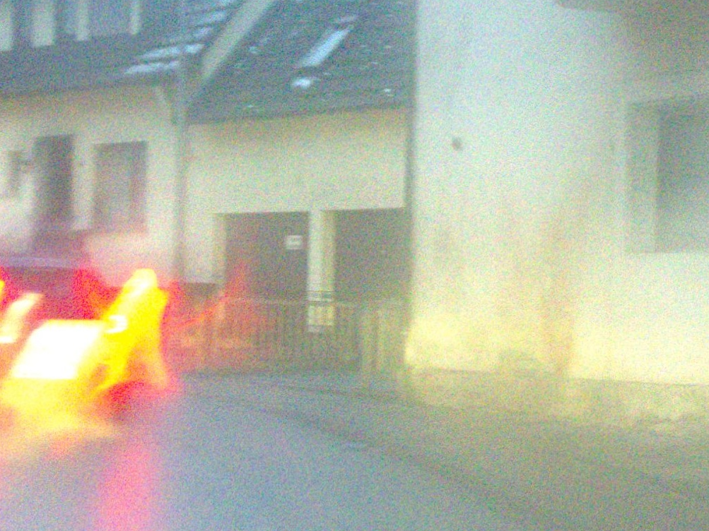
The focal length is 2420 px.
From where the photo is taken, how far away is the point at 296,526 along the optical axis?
13.1 m

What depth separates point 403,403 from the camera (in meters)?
23.3

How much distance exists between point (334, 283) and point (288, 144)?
2185 millimetres

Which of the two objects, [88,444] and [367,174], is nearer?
[88,444]

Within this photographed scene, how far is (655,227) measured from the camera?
65.0 feet

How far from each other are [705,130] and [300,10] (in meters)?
16.4

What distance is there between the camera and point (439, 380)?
22.8m

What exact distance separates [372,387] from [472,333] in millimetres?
2385

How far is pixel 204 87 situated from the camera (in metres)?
35.3

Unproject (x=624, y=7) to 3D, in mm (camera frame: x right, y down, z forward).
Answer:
(2118, -2011, 19115)

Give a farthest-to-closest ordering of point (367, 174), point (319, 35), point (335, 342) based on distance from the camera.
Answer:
point (319, 35), point (367, 174), point (335, 342)

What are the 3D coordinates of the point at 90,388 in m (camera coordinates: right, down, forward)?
(-2.16, 1.00, 19.70)

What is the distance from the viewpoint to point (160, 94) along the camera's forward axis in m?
36.4

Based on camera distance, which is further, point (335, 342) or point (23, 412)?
point (335, 342)

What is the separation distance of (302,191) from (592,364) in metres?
13.7

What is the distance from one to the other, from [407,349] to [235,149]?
11321 millimetres

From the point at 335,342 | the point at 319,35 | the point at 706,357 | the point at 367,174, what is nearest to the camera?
the point at 706,357

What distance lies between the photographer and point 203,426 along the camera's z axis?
2028 centimetres

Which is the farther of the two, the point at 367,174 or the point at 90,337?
the point at 367,174

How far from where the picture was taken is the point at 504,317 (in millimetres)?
21887

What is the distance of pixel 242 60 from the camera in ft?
115

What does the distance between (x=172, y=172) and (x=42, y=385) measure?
1660 cm

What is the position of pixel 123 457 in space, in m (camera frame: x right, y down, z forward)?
(-1.88, 1.56, 19.69)
